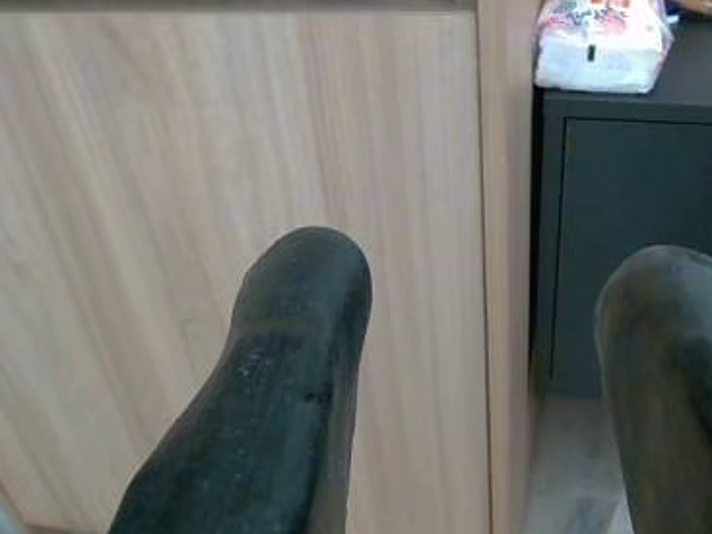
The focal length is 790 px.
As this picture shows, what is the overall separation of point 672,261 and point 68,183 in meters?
0.560

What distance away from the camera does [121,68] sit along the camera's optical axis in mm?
515

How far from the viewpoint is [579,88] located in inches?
24.32

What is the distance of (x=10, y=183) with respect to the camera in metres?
0.608

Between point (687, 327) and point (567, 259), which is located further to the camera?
point (567, 259)

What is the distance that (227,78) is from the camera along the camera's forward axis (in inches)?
19.59

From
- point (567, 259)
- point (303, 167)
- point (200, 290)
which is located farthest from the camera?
point (567, 259)

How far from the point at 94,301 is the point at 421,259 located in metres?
0.289

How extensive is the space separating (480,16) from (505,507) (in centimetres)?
44.4

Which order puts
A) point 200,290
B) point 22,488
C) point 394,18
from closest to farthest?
point 394,18 < point 200,290 < point 22,488

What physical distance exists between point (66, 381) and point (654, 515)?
73.4cm

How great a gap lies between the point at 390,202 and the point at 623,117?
8.76 inches

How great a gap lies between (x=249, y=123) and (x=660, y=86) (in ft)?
1.111

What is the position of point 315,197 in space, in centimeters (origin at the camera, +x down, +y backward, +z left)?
(-4.8, -53.6, 2.7)

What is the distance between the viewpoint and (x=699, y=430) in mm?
67

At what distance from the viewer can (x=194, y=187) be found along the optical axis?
1.840 ft

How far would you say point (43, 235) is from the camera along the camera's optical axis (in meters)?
0.636

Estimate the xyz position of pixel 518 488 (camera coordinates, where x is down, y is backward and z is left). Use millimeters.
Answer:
(216, -767, -160)

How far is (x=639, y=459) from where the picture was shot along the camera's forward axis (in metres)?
0.088

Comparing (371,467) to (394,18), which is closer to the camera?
(394,18)

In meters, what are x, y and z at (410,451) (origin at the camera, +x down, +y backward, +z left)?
(0.158, -0.680, -0.047)

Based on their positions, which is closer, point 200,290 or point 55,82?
point 55,82

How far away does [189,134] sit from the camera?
0.534 metres
